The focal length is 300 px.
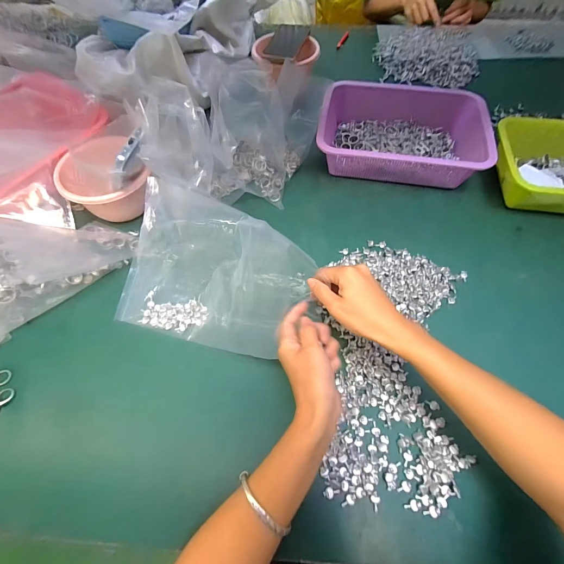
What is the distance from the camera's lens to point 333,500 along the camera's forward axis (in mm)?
337

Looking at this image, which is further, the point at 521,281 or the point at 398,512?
the point at 521,281

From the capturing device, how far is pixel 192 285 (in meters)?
0.456

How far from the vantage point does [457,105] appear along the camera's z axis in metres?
0.611

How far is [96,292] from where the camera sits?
1.573ft

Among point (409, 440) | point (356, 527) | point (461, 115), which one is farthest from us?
point (461, 115)

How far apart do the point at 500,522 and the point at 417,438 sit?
0.102 meters

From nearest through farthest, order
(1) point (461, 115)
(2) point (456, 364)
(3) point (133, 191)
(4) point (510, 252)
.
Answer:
1. (2) point (456, 364)
2. (3) point (133, 191)
3. (4) point (510, 252)
4. (1) point (461, 115)

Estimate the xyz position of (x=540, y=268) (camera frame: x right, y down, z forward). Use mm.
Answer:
(427, -22, 502)

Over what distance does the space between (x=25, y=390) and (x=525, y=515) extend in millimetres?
608

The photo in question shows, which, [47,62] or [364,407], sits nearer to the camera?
[364,407]

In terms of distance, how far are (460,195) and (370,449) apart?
494 millimetres

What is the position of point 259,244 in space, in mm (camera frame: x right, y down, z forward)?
(-26, -45, 363)

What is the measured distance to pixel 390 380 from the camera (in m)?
0.402

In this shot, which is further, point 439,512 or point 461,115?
point 461,115

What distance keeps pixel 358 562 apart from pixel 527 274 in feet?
1.571

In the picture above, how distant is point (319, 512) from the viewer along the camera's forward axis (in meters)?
0.333

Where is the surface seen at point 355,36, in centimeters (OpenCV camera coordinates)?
(21.4, -71.8, 88.9)

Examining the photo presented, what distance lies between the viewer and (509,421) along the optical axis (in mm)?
255

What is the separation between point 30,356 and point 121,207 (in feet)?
0.849

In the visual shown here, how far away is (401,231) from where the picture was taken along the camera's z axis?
0.537m

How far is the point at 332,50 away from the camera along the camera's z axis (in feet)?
2.816

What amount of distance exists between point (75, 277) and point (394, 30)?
1.087 metres
